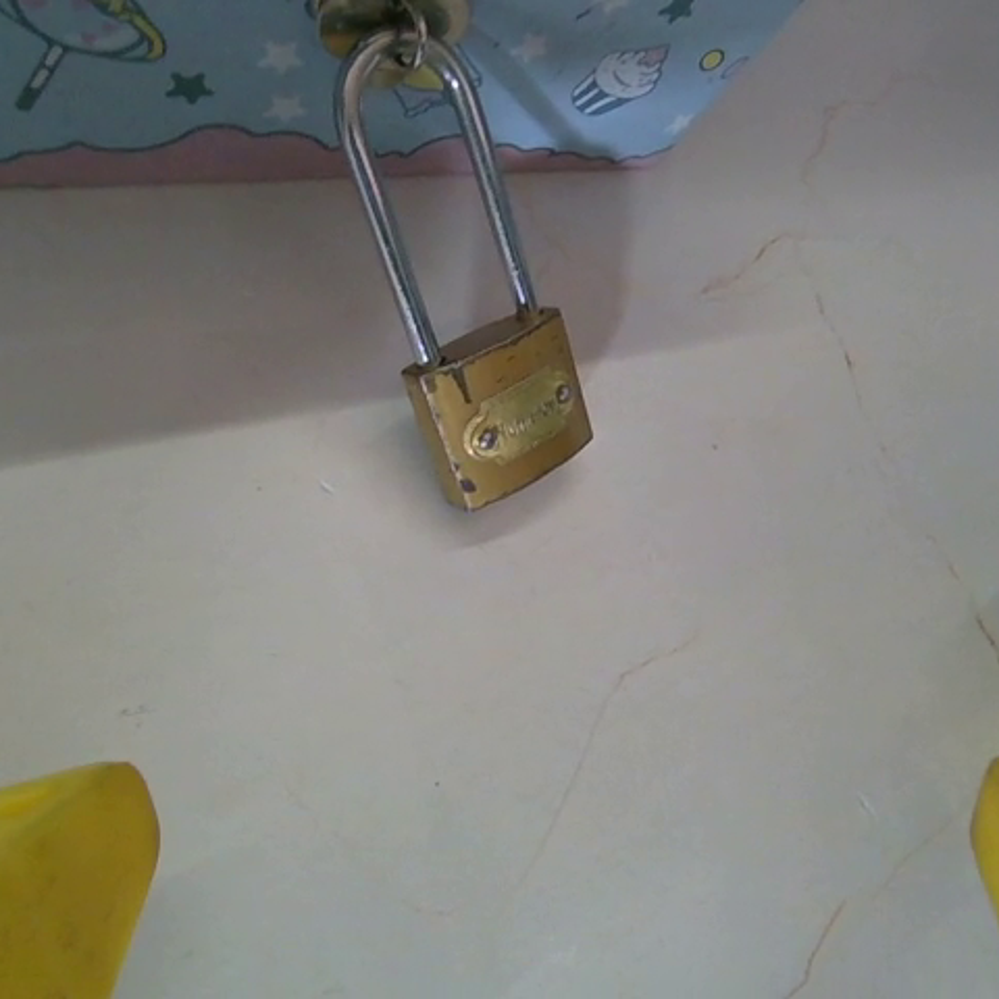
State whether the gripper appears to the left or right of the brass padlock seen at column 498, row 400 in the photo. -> right
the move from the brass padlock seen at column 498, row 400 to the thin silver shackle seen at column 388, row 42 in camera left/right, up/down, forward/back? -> left by 0.014m, up by 0.048m, back by 0.021m
